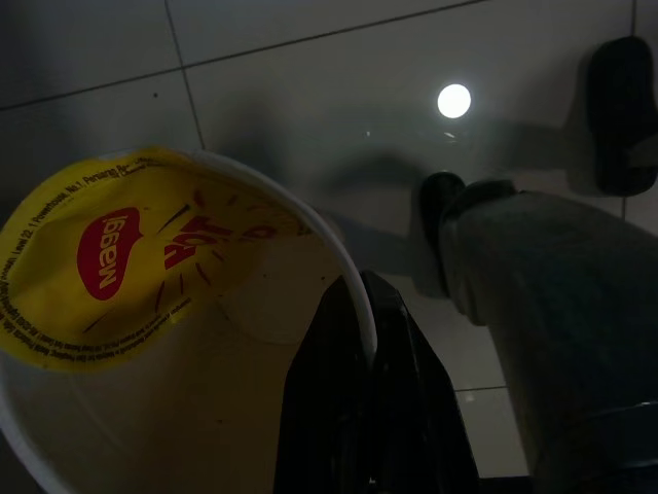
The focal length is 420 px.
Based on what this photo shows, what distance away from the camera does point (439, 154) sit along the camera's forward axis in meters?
0.601

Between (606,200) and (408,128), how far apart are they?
30.0 cm

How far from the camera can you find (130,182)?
0.081 m

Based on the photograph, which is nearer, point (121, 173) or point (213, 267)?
point (121, 173)

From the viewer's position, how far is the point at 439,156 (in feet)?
1.976

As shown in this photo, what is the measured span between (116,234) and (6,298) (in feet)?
0.081

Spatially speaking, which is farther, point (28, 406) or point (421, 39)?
point (421, 39)

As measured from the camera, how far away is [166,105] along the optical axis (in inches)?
24.67

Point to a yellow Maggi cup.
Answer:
(145, 310)

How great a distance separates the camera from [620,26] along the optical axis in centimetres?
53.4

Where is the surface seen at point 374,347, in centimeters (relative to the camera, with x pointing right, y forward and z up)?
(0.7, 7.2, -1.7)

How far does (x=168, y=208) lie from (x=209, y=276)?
3.2cm

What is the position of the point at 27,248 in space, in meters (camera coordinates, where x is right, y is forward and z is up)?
(-0.055, 0.075, 0.000)

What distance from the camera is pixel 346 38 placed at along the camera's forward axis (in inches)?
22.54

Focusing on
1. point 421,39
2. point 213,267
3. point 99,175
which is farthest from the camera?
point 421,39

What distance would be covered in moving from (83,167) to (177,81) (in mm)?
617

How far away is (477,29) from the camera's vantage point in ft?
1.823

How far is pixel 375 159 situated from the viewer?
613 millimetres
